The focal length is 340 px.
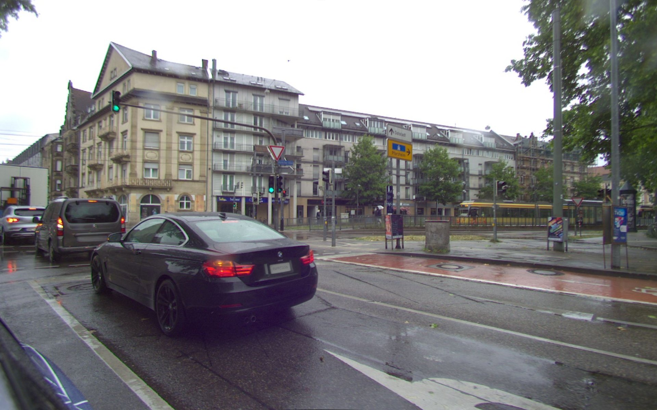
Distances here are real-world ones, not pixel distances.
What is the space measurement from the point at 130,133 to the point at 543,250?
4400 cm

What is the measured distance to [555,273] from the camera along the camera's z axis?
8553 millimetres

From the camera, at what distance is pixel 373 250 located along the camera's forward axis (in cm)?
1330

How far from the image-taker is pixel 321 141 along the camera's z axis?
5590 cm

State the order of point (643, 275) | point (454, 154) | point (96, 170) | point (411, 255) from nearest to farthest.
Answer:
point (643, 275)
point (411, 255)
point (96, 170)
point (454, 154)

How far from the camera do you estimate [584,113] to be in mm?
20967

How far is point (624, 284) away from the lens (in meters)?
7.56

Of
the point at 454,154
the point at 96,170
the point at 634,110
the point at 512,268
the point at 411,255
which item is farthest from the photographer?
the point at 454,154

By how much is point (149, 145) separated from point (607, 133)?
44.5 meters

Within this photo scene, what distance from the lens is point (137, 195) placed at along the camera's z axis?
135 feet

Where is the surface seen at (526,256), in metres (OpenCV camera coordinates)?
(6.24, 1.58, 10.49)

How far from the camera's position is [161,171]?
42.3 meters

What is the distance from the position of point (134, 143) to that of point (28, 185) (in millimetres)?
23363

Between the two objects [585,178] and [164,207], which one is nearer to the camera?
[164,207]

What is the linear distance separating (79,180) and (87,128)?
28.1 feet

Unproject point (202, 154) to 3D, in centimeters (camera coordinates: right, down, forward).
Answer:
(-1573, -621, 4424)

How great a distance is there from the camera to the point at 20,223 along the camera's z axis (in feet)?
45.4

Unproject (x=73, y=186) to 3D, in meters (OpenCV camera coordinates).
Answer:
(-42.65, -2.85, 58.23)

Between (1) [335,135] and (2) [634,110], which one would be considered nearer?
(2) [634,110]

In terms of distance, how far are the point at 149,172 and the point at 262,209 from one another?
16.1 metres

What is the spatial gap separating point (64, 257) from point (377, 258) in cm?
895

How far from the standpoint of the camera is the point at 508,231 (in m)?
35.5

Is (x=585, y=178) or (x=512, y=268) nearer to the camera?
(x=512, y=268)
